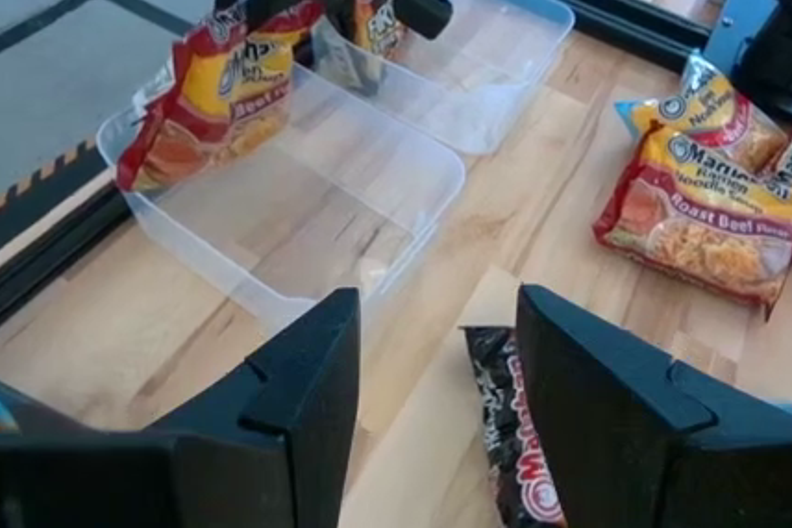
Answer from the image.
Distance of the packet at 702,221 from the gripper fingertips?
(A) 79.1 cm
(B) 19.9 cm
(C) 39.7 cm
C

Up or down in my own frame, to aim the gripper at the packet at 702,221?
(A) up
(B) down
B

